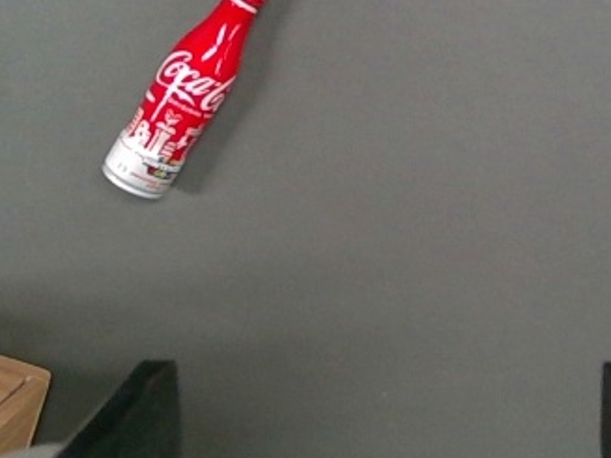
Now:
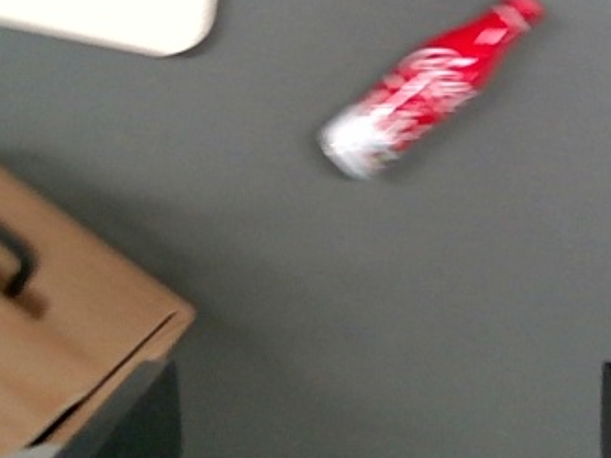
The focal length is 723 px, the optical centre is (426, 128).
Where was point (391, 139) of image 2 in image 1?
[158, 153]
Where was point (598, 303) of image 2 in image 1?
[430, 245]
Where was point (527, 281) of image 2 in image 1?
[355, 245]
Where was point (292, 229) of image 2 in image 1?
[116, 265]
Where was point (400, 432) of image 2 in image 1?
[288, 425]
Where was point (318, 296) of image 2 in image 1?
[164, 321]
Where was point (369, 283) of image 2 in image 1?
[206, 294]
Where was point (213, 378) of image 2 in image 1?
hidden
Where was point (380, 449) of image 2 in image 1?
[275, 447]
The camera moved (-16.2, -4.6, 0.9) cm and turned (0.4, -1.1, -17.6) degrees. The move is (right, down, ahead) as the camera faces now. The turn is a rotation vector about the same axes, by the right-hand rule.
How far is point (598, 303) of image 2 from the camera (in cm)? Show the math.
In image 1: (430, 245)
Lens distortion: small
Corrected for the turn = (430, 245) rotated by (-0.4, 1.1, 17.6) degrees = (407, 248)
Shift in x = 407 - 598 = -191 px
Pixels from centre = 407 - 426 = -19 px
Depth = (focal length * move right - pixels from centre * move ahead) / shift = (723 * (-16.2) - (-19) * 0.9) / (-191) = (-11712.6 - (-17.1)) / (-191) = -11695.5 / (-191) = 61.2 cm
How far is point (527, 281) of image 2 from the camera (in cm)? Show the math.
In image 1: (355, 245)
Lens distortion: small
Corrected for the turn = (355, 245) rotated by (-0.4, 1.1, 17.6) degrees = (336, 225)
Shift in x = 336 - 527 = -191 px
Pixels from centre = 336 - 426 = -90 px
Depth = (focal length * move right - pixels from centre * move ahead) / shift = (723 * (-16.2) - (-90) * 0.9) / (-191) = (-11712.6 - (-81)) / (-191) = -11631.6 / (-191) = 60.9 cm
